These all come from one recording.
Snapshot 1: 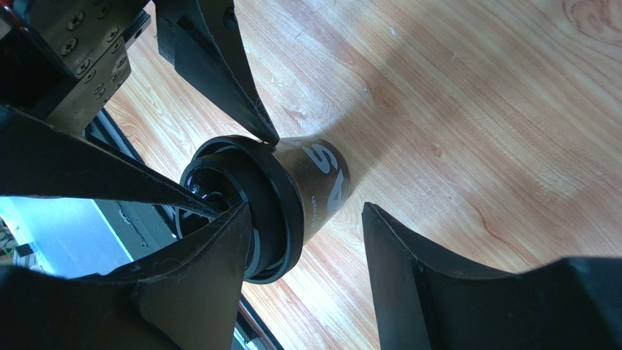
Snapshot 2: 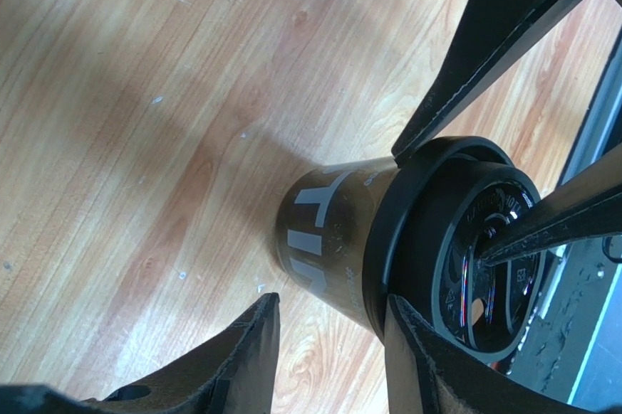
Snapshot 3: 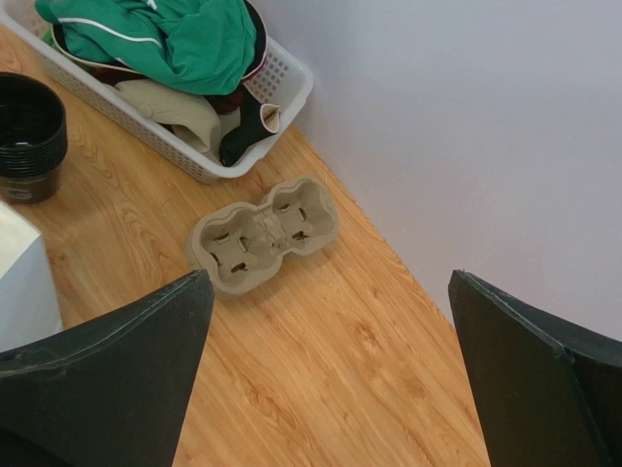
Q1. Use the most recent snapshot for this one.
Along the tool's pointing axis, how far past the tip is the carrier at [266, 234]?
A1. About 0.265 m, forward only.

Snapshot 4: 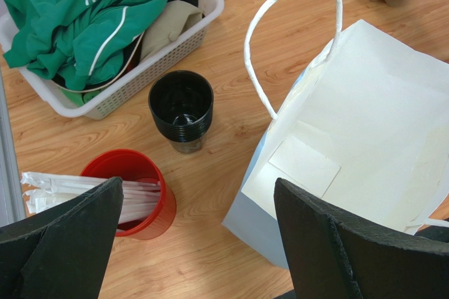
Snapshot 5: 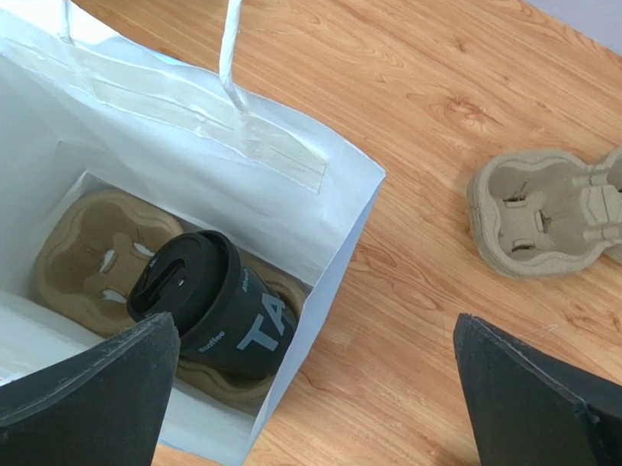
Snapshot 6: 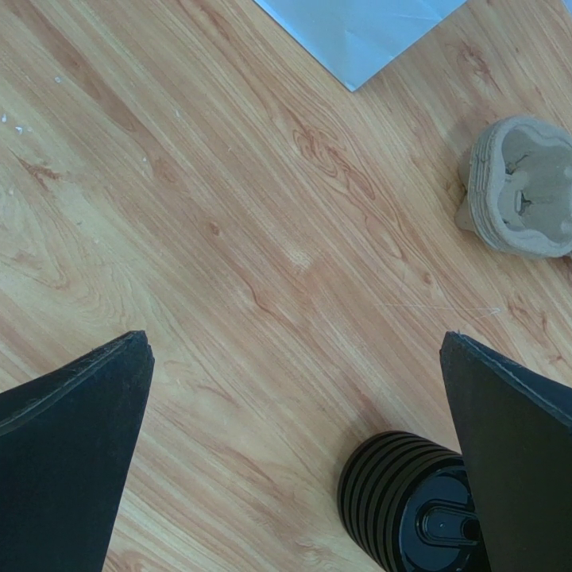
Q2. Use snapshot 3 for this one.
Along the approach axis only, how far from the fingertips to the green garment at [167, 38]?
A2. 0.387 m in the pointing direction.

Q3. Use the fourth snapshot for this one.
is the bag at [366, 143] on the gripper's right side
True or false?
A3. true

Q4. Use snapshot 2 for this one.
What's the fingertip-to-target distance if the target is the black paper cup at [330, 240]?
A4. Looks like 0.035 m.

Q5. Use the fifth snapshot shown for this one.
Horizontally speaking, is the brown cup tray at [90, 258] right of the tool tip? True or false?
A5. false

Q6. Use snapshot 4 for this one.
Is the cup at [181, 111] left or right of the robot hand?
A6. I'd say left.

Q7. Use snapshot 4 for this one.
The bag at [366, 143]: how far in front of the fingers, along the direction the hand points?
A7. 0.171 m along the approach axis.

